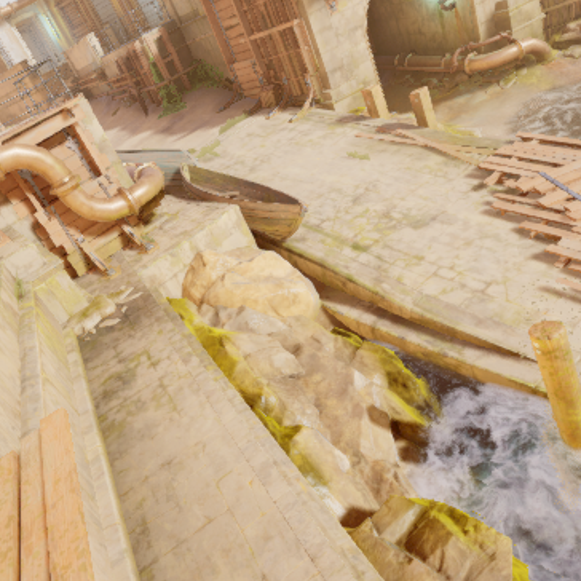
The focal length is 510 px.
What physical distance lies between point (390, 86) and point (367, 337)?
17178 mm

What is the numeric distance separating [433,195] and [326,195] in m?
2.74

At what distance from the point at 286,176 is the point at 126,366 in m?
8.96

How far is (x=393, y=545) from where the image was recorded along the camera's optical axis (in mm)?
5765

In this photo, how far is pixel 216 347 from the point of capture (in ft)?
30.6

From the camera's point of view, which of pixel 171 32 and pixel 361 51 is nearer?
pixel 361 51

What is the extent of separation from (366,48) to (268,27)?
3.52 m

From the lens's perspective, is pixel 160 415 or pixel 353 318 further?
pixel 353 318

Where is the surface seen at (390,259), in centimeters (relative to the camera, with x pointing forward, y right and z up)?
(1098, 207, 63)

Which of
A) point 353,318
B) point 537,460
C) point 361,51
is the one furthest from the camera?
point 361,51

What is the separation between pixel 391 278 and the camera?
34.3ft

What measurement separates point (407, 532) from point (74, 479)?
166 inches

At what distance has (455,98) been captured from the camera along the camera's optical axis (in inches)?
777

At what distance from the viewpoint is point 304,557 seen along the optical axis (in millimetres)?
4122

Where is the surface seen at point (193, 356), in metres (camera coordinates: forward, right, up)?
(7.19, -1.40, -0.96)

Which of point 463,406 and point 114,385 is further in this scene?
point 463,406

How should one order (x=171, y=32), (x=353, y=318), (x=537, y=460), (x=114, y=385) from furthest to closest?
(x=171, y=32) → (x=353, y=318) → (x=537, y=460) → (x=114, y=385)

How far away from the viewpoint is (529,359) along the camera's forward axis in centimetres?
826

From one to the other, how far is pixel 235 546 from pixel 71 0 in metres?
37.9

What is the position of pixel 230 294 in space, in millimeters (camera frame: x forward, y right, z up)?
(10589, -1275, -103)

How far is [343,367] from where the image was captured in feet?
28.8

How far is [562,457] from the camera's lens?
792cm

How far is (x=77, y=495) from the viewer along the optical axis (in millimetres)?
3033
